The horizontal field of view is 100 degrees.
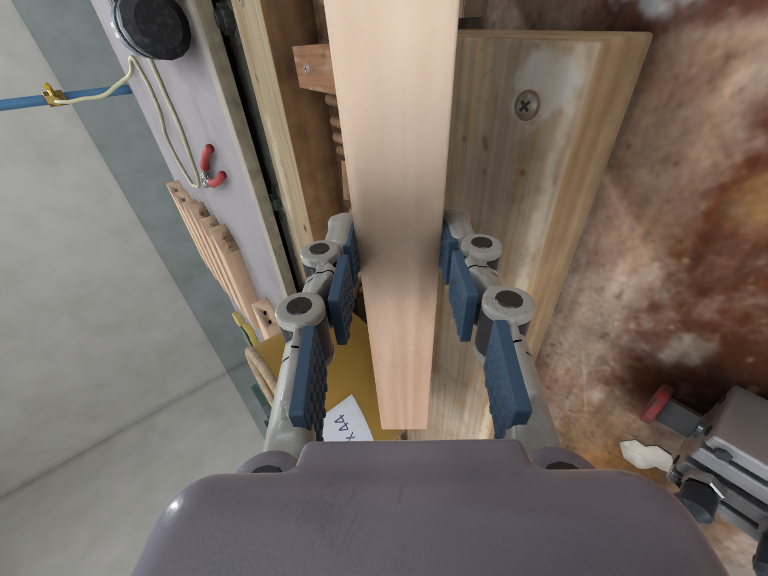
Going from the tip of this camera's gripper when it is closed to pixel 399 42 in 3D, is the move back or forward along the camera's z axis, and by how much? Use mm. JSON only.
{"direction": "back", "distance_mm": 49}

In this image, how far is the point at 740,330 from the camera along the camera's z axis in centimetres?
15.1

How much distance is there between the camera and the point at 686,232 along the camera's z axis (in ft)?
0.493

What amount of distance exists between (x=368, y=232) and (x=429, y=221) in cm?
2.5

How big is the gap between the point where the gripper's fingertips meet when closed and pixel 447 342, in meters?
0.139

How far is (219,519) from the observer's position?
44 millimetres

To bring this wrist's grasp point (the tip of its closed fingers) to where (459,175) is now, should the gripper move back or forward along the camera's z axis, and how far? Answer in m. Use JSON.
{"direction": "forward", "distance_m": 0.038}

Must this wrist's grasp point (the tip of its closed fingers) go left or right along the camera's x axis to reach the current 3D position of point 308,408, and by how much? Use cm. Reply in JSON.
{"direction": "left", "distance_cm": 2.4}

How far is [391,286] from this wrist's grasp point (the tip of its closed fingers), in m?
0.020

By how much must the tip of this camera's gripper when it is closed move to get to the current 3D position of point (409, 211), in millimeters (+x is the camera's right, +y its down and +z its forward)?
(3, -15, -13)

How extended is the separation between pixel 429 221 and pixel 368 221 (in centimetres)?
2.4

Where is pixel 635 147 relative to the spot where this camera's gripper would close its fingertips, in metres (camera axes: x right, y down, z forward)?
(0.111, -0.051, 0.012)

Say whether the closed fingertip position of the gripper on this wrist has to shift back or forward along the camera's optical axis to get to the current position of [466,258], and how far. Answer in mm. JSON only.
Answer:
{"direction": "back", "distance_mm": 25}

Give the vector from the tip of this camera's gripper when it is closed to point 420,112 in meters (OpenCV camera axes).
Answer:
(0.005, -0.041, -0.037)

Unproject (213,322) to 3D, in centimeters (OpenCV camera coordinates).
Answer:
(-138.4, 28.0, 262.9)

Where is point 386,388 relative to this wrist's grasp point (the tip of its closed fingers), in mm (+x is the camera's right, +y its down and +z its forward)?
(-5, 82, 76)

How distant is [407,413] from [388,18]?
22.4 centimetres

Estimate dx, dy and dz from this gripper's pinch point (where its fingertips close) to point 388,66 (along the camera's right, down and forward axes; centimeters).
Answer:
(-0.5, -5.0, -4.5)

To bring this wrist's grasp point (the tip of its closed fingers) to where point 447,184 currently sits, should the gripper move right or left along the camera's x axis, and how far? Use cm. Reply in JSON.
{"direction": "right", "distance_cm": 3.0}

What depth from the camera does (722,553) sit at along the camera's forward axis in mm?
207
